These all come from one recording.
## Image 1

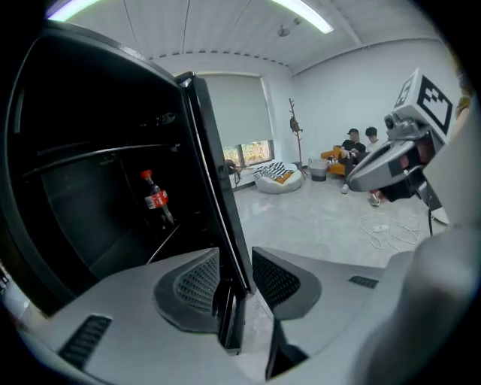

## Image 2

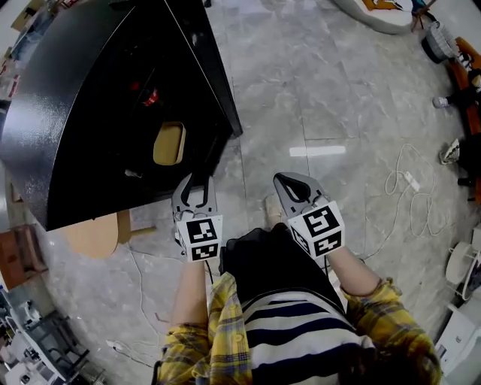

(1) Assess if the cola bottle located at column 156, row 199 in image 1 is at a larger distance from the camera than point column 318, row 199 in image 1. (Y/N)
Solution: N
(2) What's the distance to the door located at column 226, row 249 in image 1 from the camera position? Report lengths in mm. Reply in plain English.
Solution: The camera is separated from the door located at column 226, row 249 in image 1 by 388 millimeters.
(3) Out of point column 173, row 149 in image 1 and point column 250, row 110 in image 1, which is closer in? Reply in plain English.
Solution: Out of point column 173, row 149 in image 1 and point column 250, row 110 in image 1, closest to the camera is point column 173, row 149 in image 1.
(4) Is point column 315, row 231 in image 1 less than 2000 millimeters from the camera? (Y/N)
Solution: Y
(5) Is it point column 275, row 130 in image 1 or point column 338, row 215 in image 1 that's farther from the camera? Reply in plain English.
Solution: Between point column 338, row 215 in image 1 and point column 275, row 130 in image 1, the one that lies farther from the camera is point column 275, row 130 in image 1.
